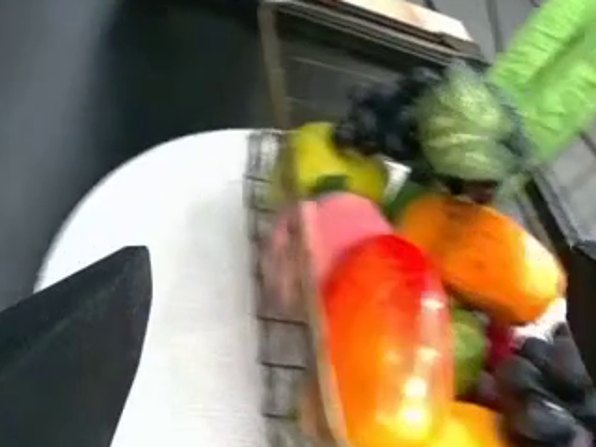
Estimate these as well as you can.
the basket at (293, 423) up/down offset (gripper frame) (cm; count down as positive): +16
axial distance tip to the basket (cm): 14
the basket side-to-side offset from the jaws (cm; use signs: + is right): -2
